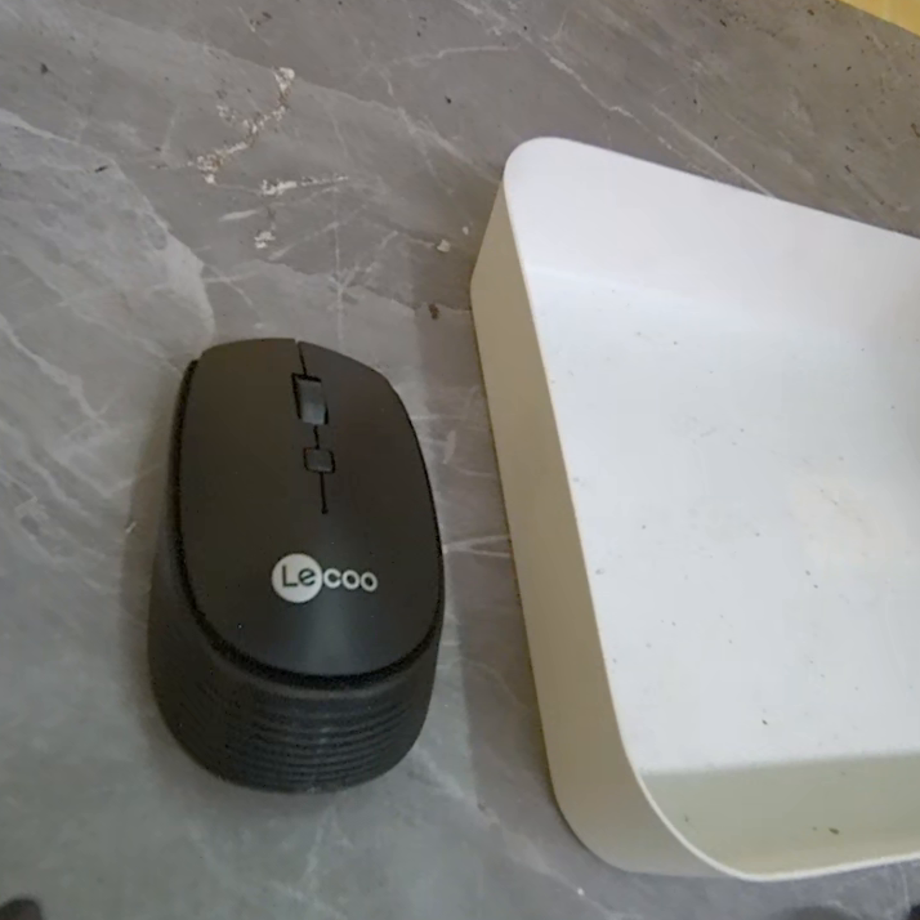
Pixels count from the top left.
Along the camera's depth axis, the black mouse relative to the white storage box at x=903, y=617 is closer.
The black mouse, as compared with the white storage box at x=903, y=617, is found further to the left in the image.
